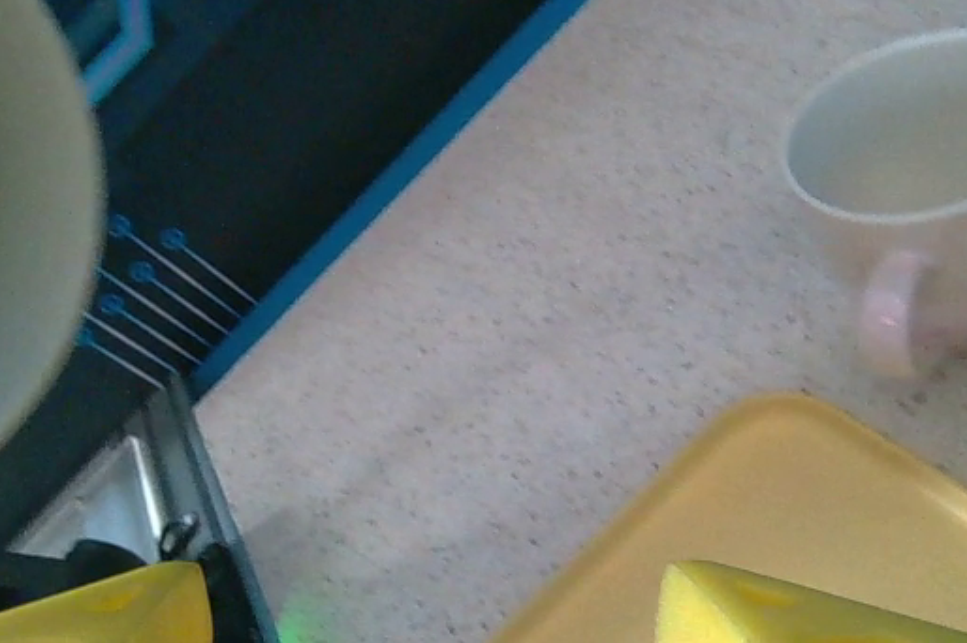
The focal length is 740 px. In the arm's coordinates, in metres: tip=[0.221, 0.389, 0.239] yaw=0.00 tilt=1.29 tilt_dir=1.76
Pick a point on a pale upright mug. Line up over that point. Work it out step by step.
Pale upright mug: pixel (917, 179)
Spot straight below the gripper: below the picture
Error right in the picture: about 0.112 m
Error up in the picture: about 0.179 m
Picture right, in the arm's axes = (cos(yaw), sin(yaw)) = (cos(0.00), sin(0.00)) = (1.000, 0.000)
Picture up, in the arm's axes = (-sin(yaw), cos(yaw)) = (0.000, 1.000)
Move = error right * picture right + error up * picture up = 0.112 * (1.000, 0.000) + 0.179 * (0.000, 1.000) = (0.112, 0.179) m
Target = tip + move = (0.221, 0.389) + (0.112, 0.179) = (0.333, 0.568) m
Distance to move = sqrt(0.112^2 + 0.179^2) = 0.211 m
Lined up before the move (within 0.02 m)? 0.211 >= 0.02, so no
